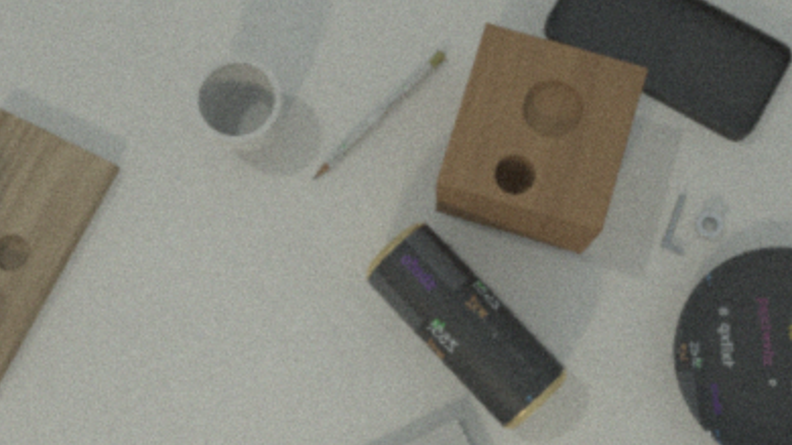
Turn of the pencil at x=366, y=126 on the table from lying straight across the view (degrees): 45
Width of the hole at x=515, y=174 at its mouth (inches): 1.0
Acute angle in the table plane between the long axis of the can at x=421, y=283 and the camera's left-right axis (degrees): 47
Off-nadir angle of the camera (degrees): 13
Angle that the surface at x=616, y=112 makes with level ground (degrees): 0
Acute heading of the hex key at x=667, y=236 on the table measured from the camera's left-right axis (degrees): 68
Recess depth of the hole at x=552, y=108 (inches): 0.3
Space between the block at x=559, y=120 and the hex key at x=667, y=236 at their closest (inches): 1.9
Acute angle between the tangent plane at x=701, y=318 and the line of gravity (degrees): 63
